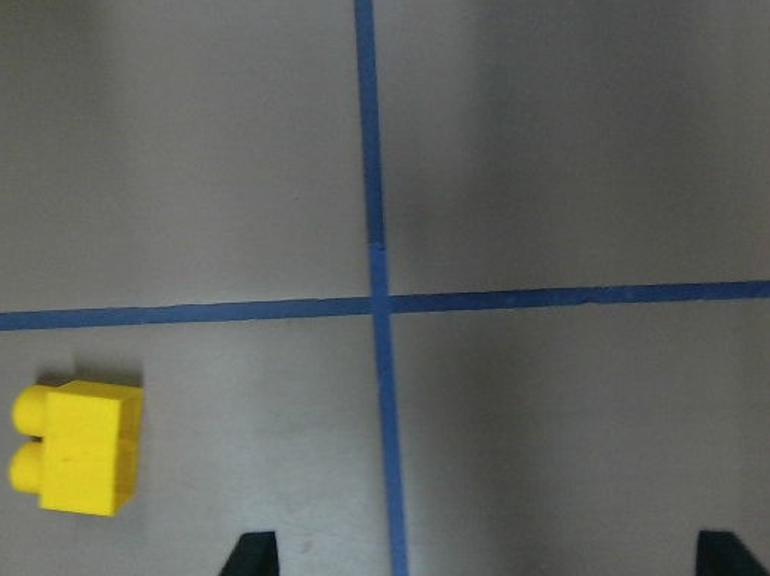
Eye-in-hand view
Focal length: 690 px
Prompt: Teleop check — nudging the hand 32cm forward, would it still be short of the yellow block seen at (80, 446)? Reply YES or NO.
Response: NO

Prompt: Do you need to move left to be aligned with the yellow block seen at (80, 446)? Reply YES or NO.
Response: YES

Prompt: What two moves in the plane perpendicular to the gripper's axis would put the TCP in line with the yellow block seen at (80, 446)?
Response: 19.8cm left, then 4.1cm down

